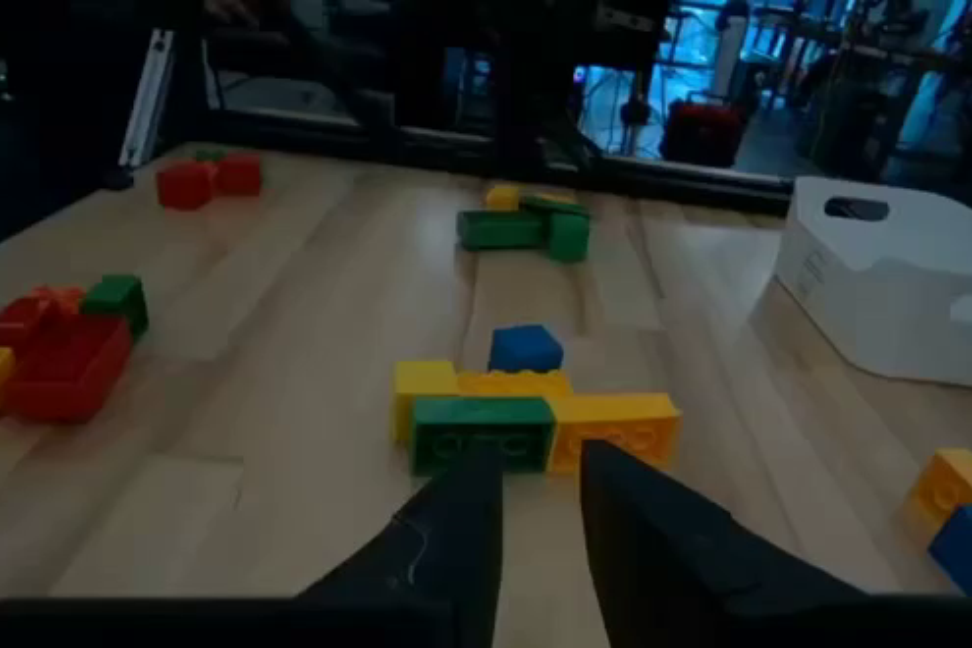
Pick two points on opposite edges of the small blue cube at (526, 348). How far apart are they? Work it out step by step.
Actual span ≈ 3.8 cm
Opposite edges: (491, 348), (560, 348)
Apparent span = 560 − 491 = 69 px
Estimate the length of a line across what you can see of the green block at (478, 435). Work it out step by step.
Actual span ≈ 6.3 cm
Opposite edges: (411, 435), (550, 435)
Apparent span = 550 − 411 = 139 px
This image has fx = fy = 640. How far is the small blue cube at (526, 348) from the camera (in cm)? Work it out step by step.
Depth = focal length × actual span ÷ apparent span = 640 × 3.8 ÷ 69 = 35.2 cm
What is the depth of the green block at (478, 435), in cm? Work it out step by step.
Depth = focal length × actual span ÷ apparent span = 640 × 6.3 ÷ 139 = 29.0 cm
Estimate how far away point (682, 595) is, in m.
0.067
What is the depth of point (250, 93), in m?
0.897
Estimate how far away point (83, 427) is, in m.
0.295
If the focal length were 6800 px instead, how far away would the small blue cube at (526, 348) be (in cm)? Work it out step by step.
Depth = focal length × actual span ÷ apparent span = 6800 × 3.8 ÷ 69 = 374.5 cm
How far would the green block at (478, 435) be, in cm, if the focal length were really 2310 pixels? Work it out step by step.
Depth = focal length × actual span ÷ apparent span = 2310 × 6.3 ÷ 139 = 104.7 cm
